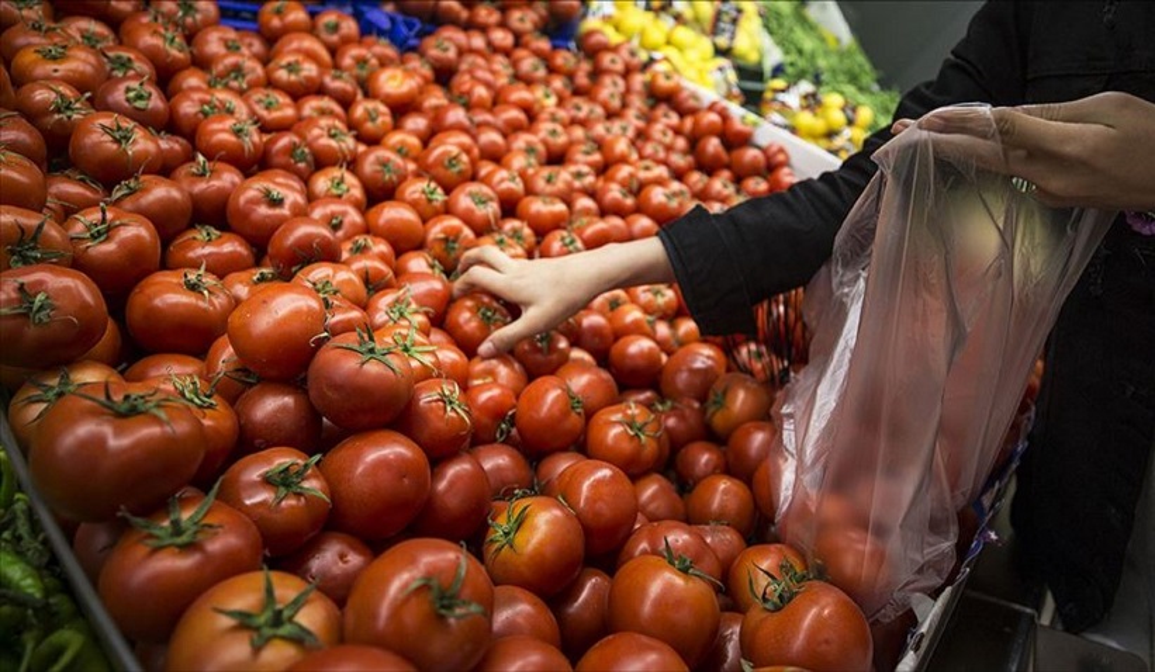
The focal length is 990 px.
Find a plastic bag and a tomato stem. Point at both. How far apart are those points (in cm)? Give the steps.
Plastic bag: at (917, 363), depth ≈ 60.0 cm
Tomato stem: at (276, 619), depth ≈ 44.0 cm
Offset across the image ≈ 35.6 cm
Depth offset = 60.0 - 44.0 = 16.0 cm
Distance = sqrt(offset across the image^2 + depth offset^2) = sqrt(35.6^2 + 16.0^2) = 39.0 cm
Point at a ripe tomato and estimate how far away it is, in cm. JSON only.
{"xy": [114, 450], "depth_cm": 46.4}
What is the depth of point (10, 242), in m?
0.56
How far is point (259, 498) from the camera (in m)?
0.51
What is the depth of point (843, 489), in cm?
63.8
